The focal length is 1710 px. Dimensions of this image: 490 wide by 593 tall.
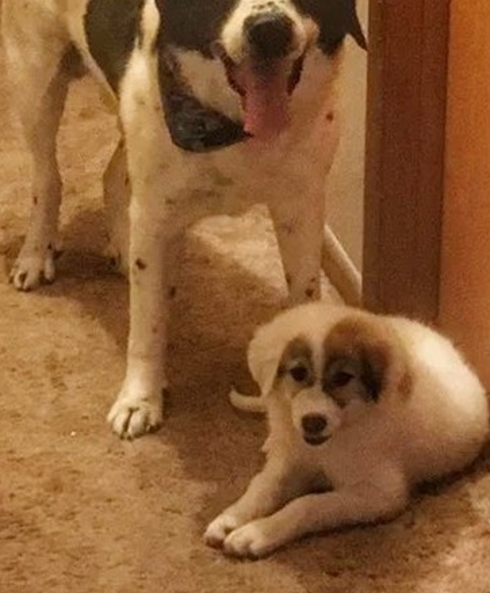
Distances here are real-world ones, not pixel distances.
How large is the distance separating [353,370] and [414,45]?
646 millimetres

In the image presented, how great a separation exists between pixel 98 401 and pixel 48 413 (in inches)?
3.3

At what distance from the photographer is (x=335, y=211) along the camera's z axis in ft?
10.2

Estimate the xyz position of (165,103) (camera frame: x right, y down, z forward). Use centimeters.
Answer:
(-11, -28, 242)

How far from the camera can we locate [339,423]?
220 centimetres

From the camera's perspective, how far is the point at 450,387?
2374 mm

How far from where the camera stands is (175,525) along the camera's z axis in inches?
93.1

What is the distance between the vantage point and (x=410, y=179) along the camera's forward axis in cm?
269

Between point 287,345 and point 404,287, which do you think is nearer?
point 287,345

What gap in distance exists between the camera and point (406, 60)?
8.55 feet

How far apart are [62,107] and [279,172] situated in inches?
27.3

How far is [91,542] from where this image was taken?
2.33 m

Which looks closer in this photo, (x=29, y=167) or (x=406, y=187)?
(x=406, y=187)

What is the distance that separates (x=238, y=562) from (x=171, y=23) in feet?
2.45

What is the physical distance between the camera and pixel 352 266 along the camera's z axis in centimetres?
299

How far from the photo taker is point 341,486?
7.62ft

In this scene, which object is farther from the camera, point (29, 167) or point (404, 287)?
point (29, 167)

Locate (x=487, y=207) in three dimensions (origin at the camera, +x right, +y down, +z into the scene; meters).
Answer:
(0.36, -0.13, 2.51)

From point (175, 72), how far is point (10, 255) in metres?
0.92

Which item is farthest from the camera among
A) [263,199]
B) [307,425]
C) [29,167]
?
[29,167]

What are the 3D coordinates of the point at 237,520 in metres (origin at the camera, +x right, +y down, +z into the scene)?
(-0.01, 0.30, 2.32)

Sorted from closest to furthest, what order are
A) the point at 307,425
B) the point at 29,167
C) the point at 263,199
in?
the point at 307,425
the point at 263,199
the point at 29,167

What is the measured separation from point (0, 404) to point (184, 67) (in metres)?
0.65
